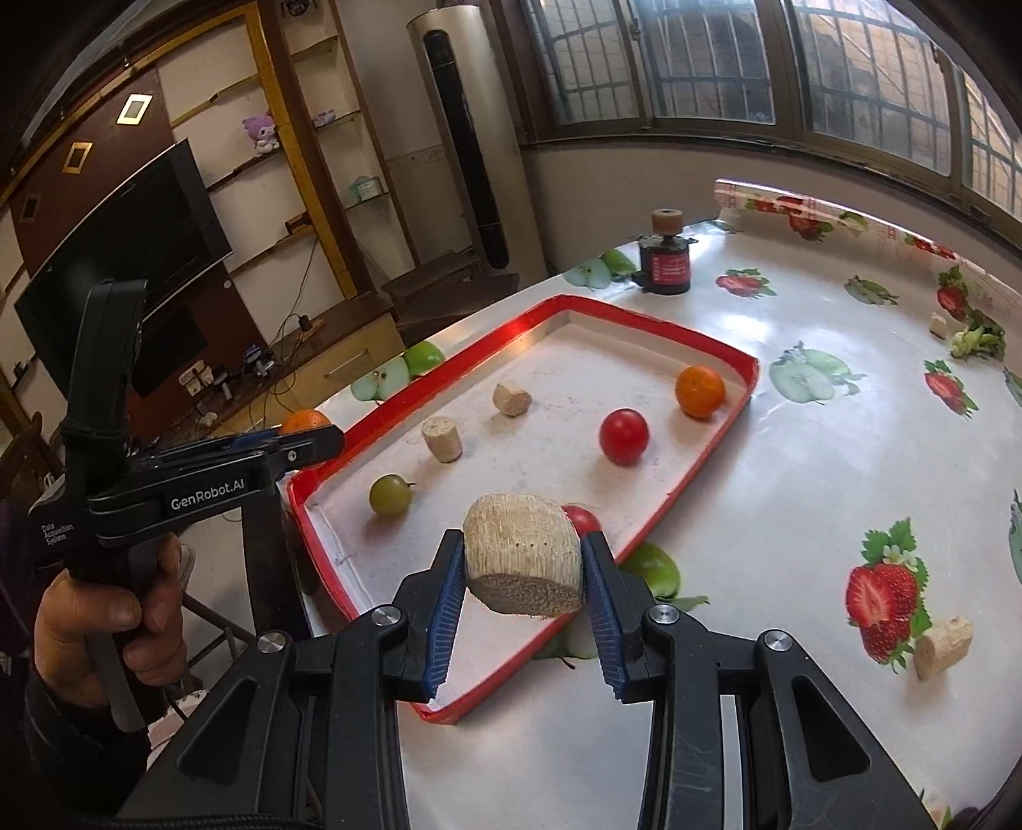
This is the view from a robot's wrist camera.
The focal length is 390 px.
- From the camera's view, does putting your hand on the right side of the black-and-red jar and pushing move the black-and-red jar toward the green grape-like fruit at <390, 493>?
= yes
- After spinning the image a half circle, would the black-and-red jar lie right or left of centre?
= left
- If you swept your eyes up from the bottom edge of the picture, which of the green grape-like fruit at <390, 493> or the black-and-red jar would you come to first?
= the green grape-like fruit
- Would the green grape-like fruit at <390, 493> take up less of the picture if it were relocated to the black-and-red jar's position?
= yes
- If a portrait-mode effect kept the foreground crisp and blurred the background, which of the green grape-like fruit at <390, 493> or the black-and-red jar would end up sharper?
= the green grape-like fruit
